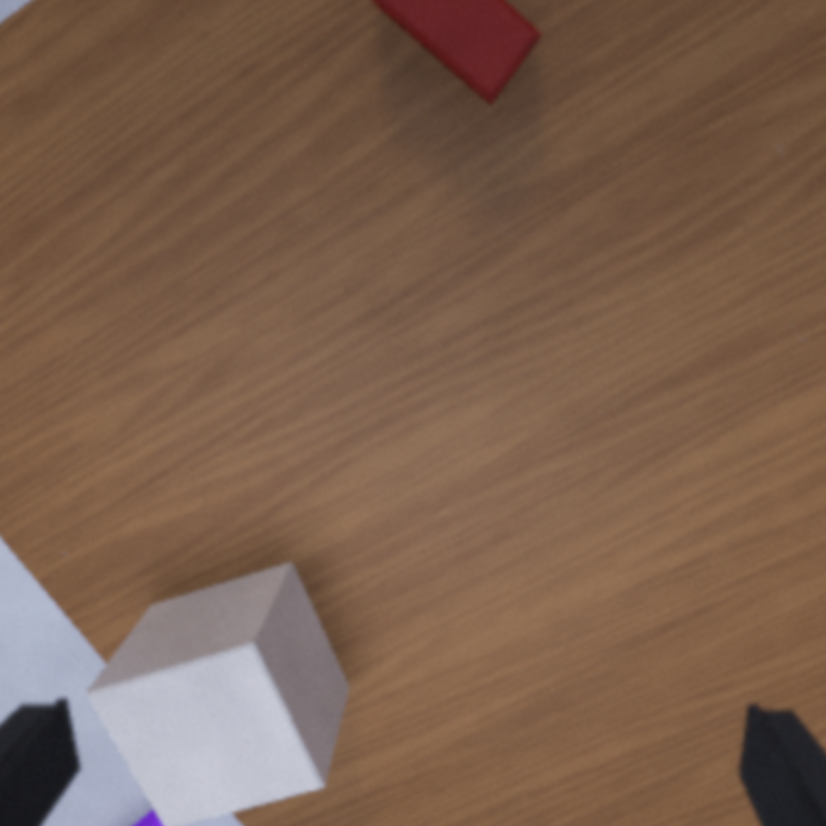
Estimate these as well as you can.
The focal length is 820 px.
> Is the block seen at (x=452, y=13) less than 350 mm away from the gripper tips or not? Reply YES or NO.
YES
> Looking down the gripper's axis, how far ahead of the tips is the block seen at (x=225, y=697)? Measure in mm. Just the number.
80
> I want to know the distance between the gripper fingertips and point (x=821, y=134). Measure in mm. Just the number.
178
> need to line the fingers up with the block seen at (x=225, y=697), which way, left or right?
left
